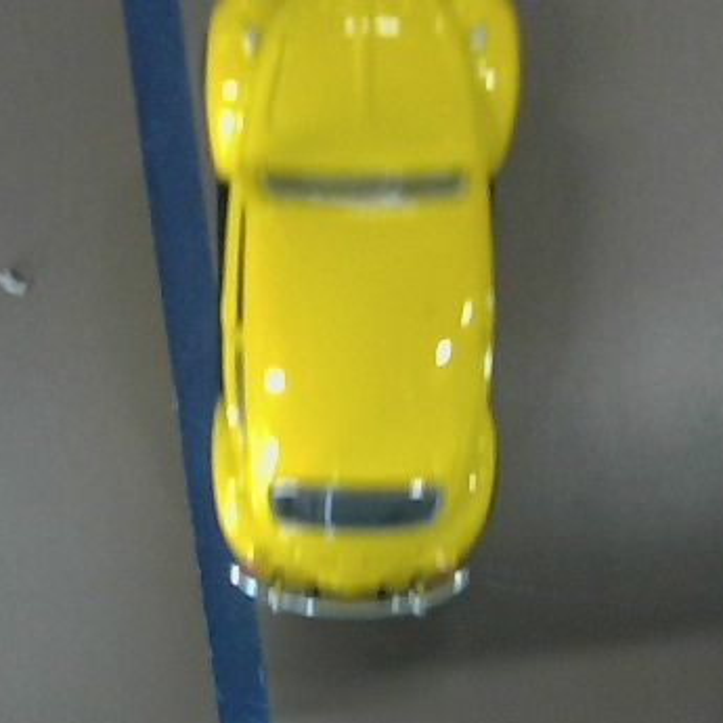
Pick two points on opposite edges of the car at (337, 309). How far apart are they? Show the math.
True span ≈ 4.0 cm
Edges: (221, 309), (493, 309)
Apparent span = 493 - 221 = 272 px
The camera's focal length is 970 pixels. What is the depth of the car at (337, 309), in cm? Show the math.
Distance = focal length * true span / apparent span = 970 * 4.0 / 272 = 14.3 cm
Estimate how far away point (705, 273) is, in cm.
16.9
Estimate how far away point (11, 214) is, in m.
0.174
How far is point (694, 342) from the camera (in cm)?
17.1
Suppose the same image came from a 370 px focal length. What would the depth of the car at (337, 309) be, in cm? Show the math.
Distance = focal length * true span / apparent span = 370 * 4.0 / 272 = 5.4 cm
